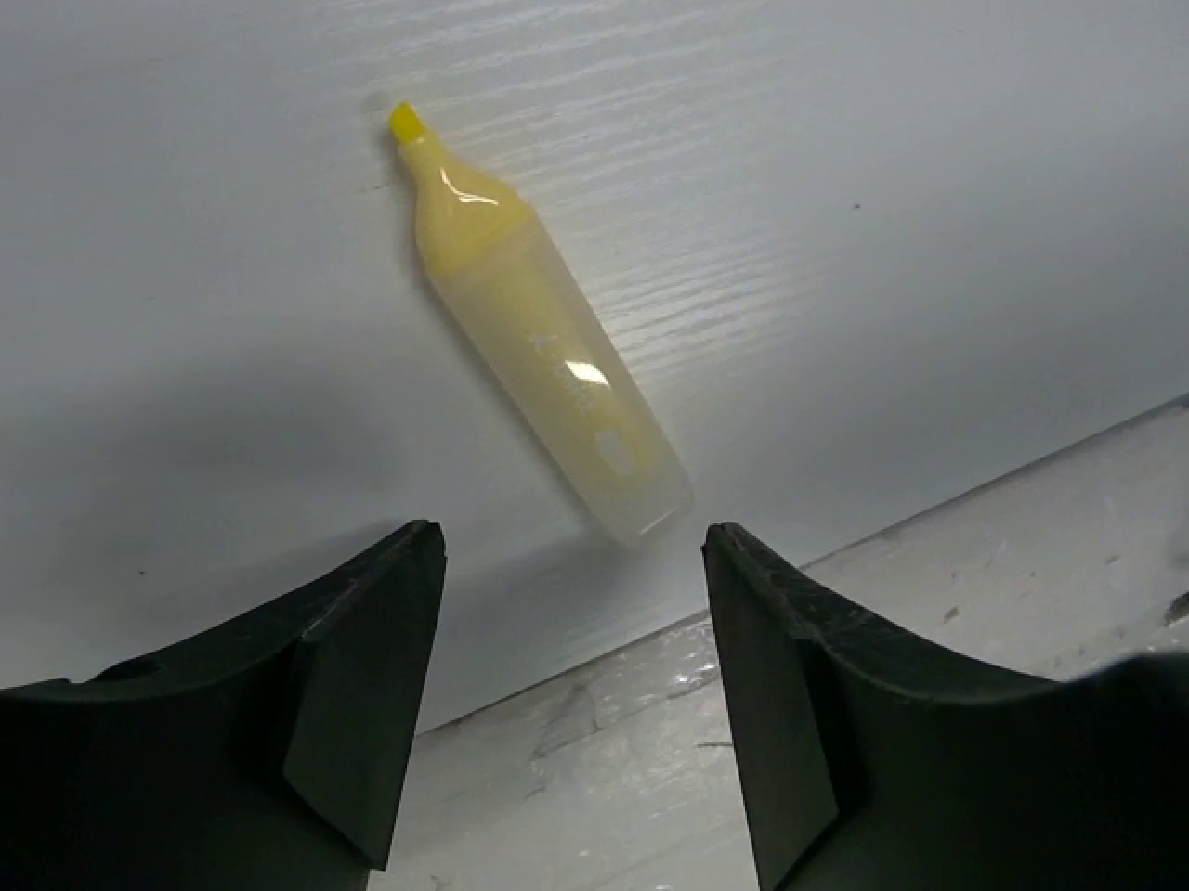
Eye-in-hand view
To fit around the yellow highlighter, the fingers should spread 3cm.
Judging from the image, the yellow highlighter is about 11cm long.
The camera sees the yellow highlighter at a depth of 15cm.
